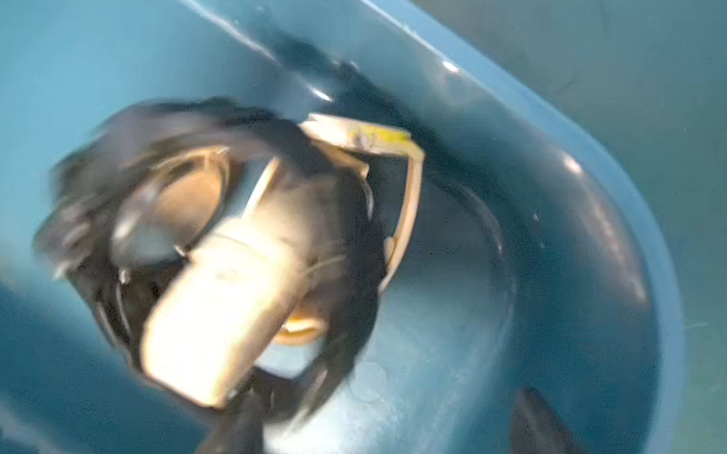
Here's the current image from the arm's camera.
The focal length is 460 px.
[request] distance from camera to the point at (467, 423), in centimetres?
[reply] 15.4cm
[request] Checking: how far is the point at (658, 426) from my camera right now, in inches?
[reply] 3.8in
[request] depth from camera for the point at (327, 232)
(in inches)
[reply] 3.9in
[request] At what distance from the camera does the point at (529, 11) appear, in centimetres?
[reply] 15.8cm
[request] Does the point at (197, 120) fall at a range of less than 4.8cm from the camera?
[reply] no
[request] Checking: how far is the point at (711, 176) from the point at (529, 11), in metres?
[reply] 0.087m
